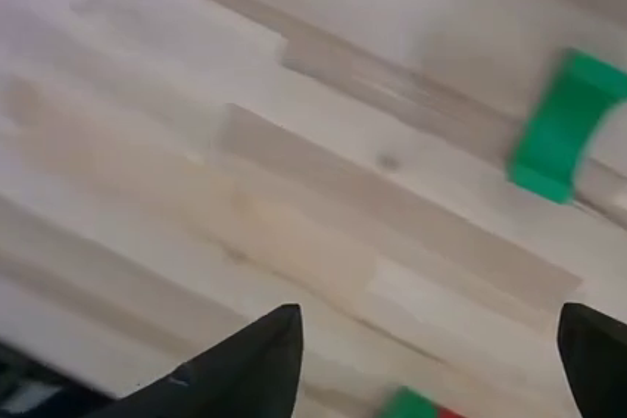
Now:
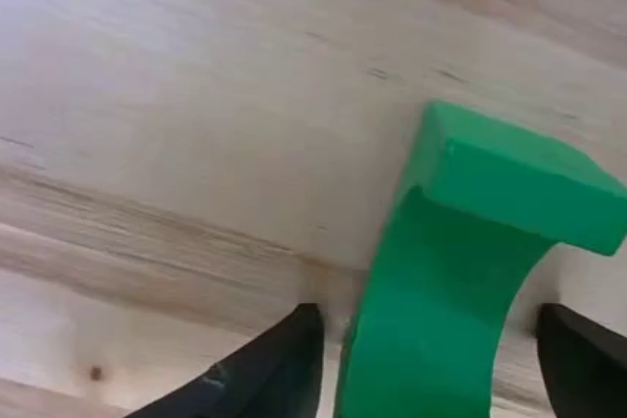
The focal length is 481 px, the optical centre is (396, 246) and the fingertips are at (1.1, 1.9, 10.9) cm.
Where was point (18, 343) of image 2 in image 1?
[364, 143]
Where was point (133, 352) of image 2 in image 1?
[412, 155]
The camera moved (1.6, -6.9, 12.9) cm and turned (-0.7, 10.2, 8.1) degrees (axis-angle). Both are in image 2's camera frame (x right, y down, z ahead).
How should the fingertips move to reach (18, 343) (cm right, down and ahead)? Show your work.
In image 1: (364, 143)
Lens distortion: small
With the camera's turn undone = (364, 143) rotated by (0.7, -10.2, -8.1) degrees = (261, 145)
Shift in x = 261 - 18 = 243 px
Pixels from centre = 261 - 396 = -135 px
Depth = (focal length * move right - pixels from centre * move ahead) / shift = (481 * 1.6 - (-135) * 12.9) / 243 = (769.6 - (-1741.5)) / 243 = 2511.1 / 243 = 10.3 cm
Right of the camera = (x - centre x) * depth / focal length = (18 - 396) * 10.3 / 481 = -8.1 cm
Down from the camera = (y - centre y) * depth / focal length = (343 - 246) * 10.3 / 481 = 2.1 cm
From the fingertips = (right, down, depth) - fingertips = (-8.1, 2.1, 10.3) - (1.1, 1.9, 10.9) = (-9.2, 0.2, -0.6) cm
Between the fingers? no
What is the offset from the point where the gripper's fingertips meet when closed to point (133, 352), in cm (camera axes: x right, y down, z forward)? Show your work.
In image 1: (412, 155)
Lens distortion: small
With the camera's turn undone = (412, 155) rotated by (0.7, -10.2, -8.1) degrees = (312, 152)
Shift in y = 152 - 352 = -200 px
Pixels from centre = 152 - 246 = -94 px
Depth = (focal length * move down - pixels from centre * move ahead) / shift = (481 * (-6.9) - (-94) * 12.9) / (-200) = (-3318.9 - (-1212.6)) / (-200) = -2106.3 / (-200) = 10.5 cm
Right of the camera = (x - centre x) * depth / focal length = (133 - 396) * 10.5 / 481 = -5.7 cm
Down from the camera = (y - centre y) * depth / focal length = (352 - 246) * 10.5 / 481 = 2.3 cm
From the fingertips = (right, down, depth) - fingertips = (-5.7, 2.3, 10.5) - (1.1, 1.9, 10.9) = (-6.8, 0.4, -0.4) cm
Between the fingers? no
